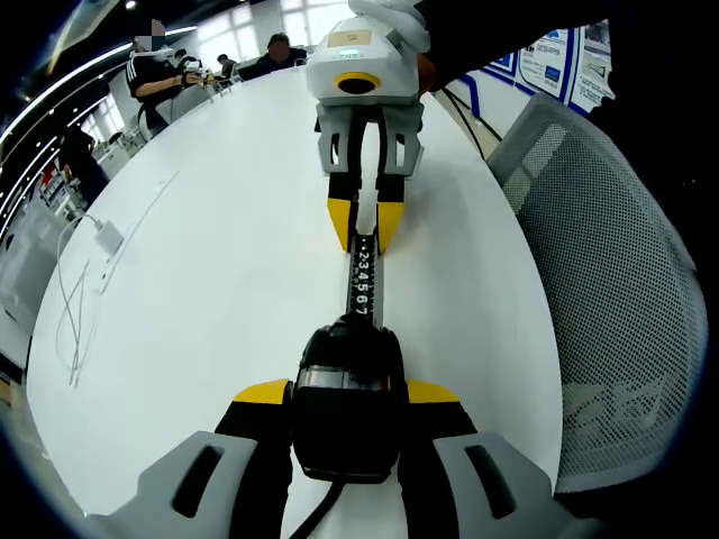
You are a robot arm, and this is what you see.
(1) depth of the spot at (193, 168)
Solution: ~36.7 cm
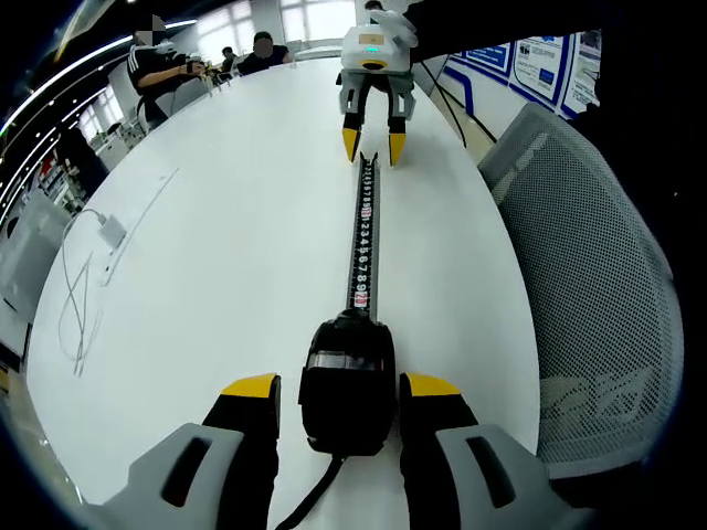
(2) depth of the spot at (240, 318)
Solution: ~20.2 cm
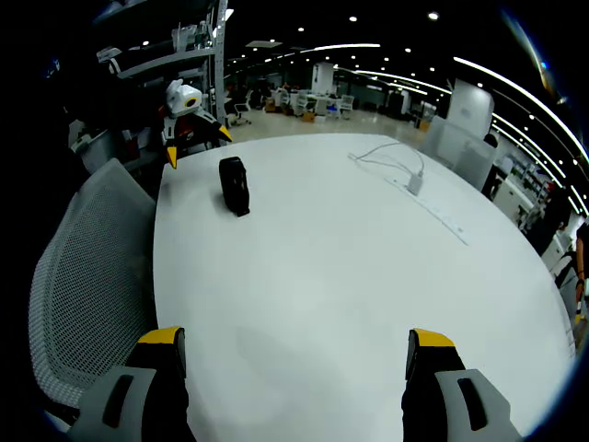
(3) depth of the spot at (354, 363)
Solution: ~17.3 cm
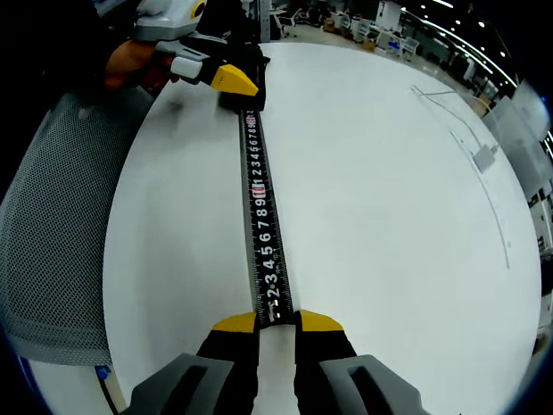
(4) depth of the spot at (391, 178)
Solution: ~17.1 cm
